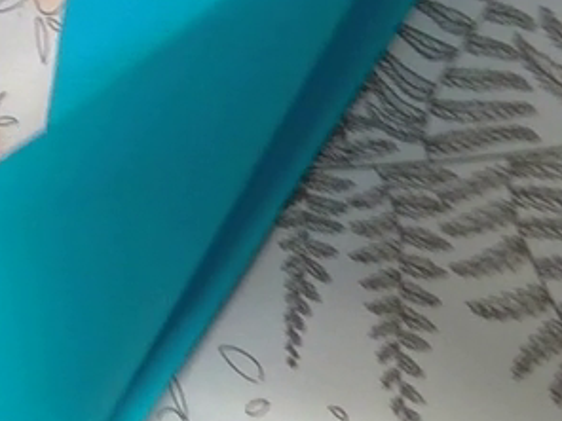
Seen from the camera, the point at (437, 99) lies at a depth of 4.5 in.
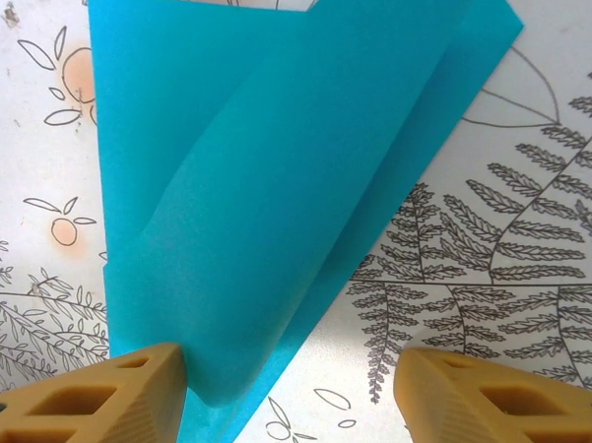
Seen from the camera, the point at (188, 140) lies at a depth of 3.2 in.
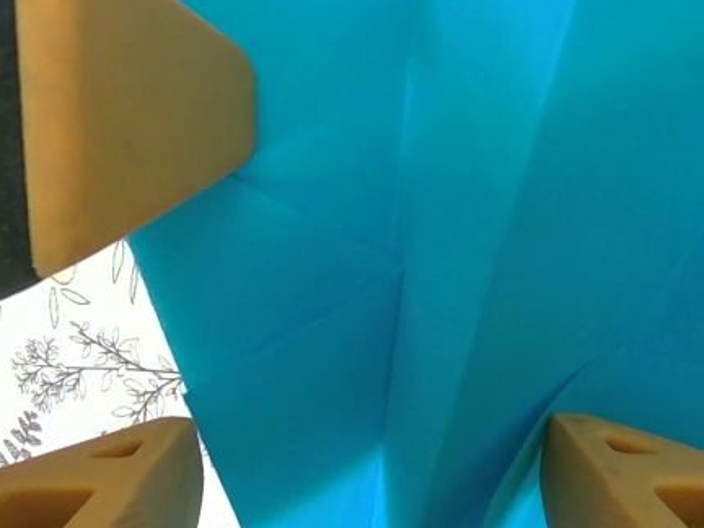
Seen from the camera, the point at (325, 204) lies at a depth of 3.8 in.
